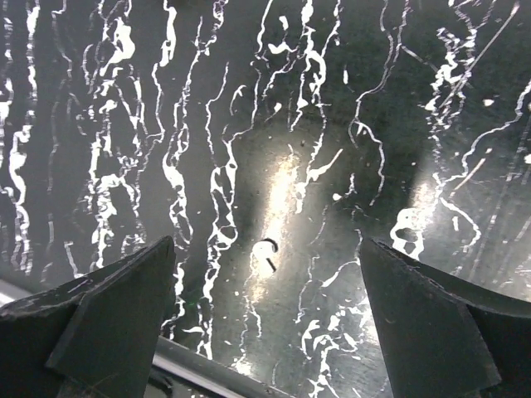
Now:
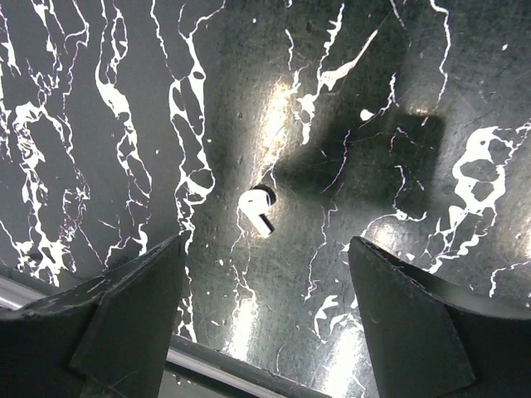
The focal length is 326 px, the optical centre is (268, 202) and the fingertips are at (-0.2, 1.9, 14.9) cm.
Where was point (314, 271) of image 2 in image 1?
[302, 301]
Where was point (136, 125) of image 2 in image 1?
[186, 194]
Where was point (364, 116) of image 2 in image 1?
[335, 197]
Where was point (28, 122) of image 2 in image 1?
[109, 187]
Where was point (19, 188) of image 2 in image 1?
[91, 233]
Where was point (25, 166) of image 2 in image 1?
[99, 217]
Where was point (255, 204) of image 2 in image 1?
[264, 250]
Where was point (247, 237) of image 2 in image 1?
[257, 275]
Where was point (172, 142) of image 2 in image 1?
[210, 206]
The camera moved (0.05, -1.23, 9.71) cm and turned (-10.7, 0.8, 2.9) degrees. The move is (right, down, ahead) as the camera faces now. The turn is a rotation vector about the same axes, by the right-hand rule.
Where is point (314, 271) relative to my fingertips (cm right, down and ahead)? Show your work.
Match in image 1: (302, 301)
Lens distortion: small
With the camera's turn undone = (302, 301) rotated by (10.7, -0.8, -2.9) degrees = (299, 236)
Shift in y = 236 - 271 = -35 px
Pixels from centre = 236 - 202 = 34 px
Depth = (focal length * move down - pixels from centre * move ahead) / shift = (326 * (-1.23) - 34 * 9.71) / (-35) = (-400.98 - 330.14) / (-35) = -731.12 / (-35) = 20.9 cm
Right of the camera = (x - centre x) * depth / focal length = (314 - 268) * 20.9 / 326 = 2.9 cm
Down from the camera = (y - centre y) * depth / focal length = (271 - 202) * 20.9 / 326 = 4.4 cm
From the fingertips = (right, down, depth) - fingertips = (2.9, 4.4, 20.9) - (-0.2, 1.9, 14.9) = (3.1, 2.5, 6.0) cm
Would the fingertips close on that exact spot? no
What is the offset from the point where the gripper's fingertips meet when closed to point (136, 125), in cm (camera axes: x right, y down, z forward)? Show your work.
Match in image 1: (186, 194)
Lens distortion: small
With the camera's turn undone = (186, 194) rotated by (10.7, -0.8, -2.9) degrees = (177, 136)
Shift in x = 177 - 136 = 41 px
Pixels from centre = 177 - 268 = -91 px
Depth = (focal length * move right - pixels from centre * move ahead) / shift = (326 * 0.05 - (-91) * 9.71) / 41 = (16.3 - (-883.61)) / 41 = 899.91 / 41 = 21.9 cm
Right of the camera = (x - centre x) * depth / focal length = (136 - 268) * 21.9 / 326 = -8.9 cm
Down from the camera = (y - centre y) * depth / focal length = (125 - 202) * 21.9 / 326 = -5.2 cm
From the fingertips = (right, down, depth) - fingertips = (-8.9, -5.2, 21.9) - (-0.2, 1.9, 14.9) = (-8.7, -7.1, 7.0) cm
Would the fingertips close on that exact spot? no
